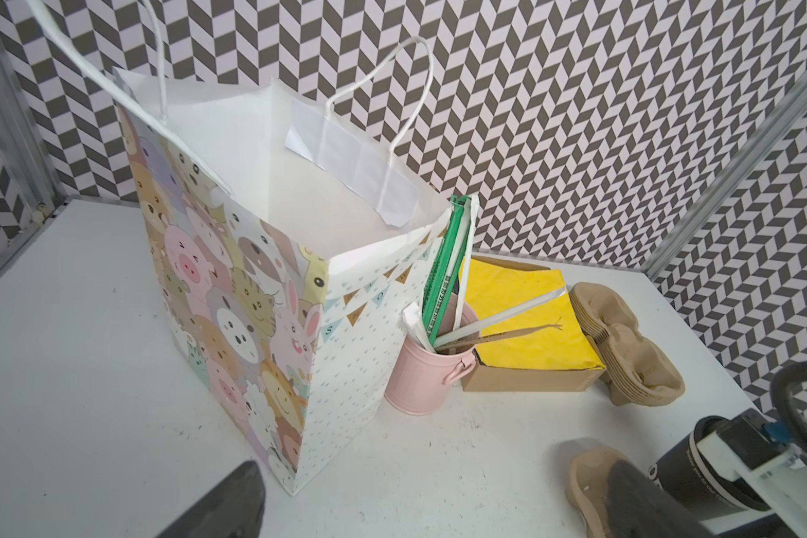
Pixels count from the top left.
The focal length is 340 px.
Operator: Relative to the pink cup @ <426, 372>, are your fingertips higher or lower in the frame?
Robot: lower
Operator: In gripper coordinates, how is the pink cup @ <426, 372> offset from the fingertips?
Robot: right 0.2 cm, down 15.9 cm, forward 23.1 cm
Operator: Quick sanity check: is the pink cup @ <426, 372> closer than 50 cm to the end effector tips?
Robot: yes
